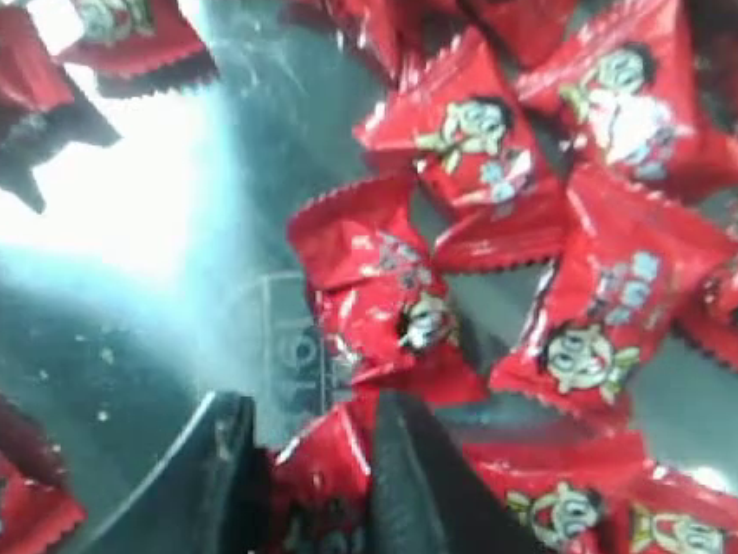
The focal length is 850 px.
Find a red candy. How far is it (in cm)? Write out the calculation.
Location: (638, 255)
Edges: (572, 413), (659, 196)
Size in pixels = sqrt((659 - 572)^2 + (413 - 196)^2) = 234 px
Physical size ≈ 4.0 cm
Distance = focal length * physical size / size in pixels = 850 * 4.0 / 234 = 14.5 cm
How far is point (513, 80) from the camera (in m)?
0.161
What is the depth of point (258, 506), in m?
0.090
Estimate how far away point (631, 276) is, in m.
0.139
